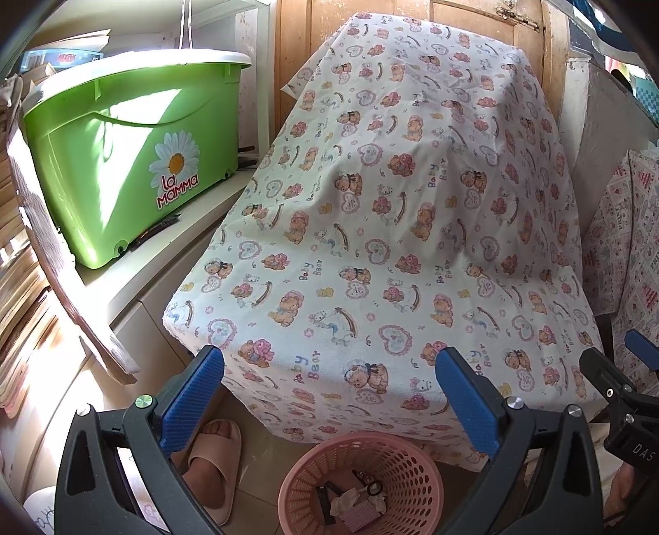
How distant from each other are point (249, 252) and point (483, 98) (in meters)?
0.439

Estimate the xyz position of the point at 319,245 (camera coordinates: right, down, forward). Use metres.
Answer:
(-0.011, -0.039, 0.331)

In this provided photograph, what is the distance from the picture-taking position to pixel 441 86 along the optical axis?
11.38 inches

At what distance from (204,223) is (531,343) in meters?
0.493

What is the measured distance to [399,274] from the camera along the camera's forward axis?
30.4 cm

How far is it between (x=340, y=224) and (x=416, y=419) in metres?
0.255

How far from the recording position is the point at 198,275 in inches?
11.20

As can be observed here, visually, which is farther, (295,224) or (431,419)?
(295,224)

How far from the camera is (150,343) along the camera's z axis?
296 millimetres

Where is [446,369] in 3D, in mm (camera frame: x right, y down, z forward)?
(47, 38, 88)

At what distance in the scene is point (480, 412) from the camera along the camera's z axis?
0.198ft

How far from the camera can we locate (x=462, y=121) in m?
0.273

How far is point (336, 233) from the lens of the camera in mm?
333

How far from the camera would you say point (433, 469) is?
10.87 inches

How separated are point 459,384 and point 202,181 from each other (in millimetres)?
483

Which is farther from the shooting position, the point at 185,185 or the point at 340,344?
the point at 185,185

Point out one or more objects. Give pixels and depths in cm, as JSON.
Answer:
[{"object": "pink slipper", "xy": [214, 461], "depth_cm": 37.6}, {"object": "teddy-bear print cloth", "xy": [392, 214], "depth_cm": 31.4}]
